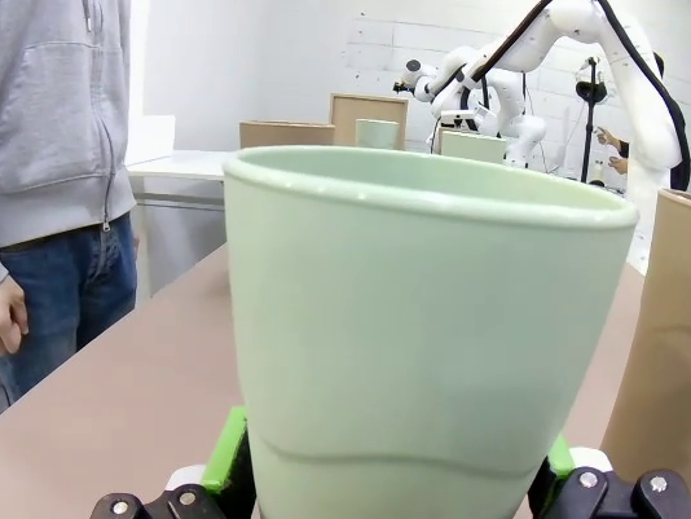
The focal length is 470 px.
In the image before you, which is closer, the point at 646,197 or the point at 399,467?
the point at 399,467

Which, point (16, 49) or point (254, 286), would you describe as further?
point (16, 49)

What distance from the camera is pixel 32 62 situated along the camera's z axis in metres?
0.461

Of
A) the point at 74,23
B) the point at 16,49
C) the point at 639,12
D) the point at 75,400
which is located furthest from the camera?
the point at 639,12

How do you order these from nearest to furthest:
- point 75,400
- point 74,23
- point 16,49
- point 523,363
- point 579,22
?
point 523,363 < point 75,400 < point 16,49 < point 74,23 < point 579,22

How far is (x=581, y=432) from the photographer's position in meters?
0.260

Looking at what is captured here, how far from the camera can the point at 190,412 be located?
26.0cm

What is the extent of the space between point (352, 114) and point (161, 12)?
109.9cm

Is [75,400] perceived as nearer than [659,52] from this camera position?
Yes

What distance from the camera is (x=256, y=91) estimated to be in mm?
3315

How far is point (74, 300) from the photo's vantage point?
0.619 meters

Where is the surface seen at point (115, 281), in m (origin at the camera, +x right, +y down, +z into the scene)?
(-0.375, 0.034, 0.704)

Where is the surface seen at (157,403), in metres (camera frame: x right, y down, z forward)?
(-0.116, 0.088, 0.264)

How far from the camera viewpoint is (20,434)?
0.211 m

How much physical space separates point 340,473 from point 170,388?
244mm

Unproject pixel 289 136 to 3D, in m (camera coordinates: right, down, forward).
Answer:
(-0.055, -0.122, 0.451)

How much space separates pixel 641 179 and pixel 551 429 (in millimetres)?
1009

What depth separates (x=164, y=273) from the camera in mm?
2248

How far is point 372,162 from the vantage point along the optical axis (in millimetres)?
113

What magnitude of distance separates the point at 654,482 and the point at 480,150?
53.7 centimetres

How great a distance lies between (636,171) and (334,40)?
3009 millimetres

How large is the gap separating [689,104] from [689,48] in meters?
0.519

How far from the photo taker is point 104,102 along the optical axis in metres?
0.594
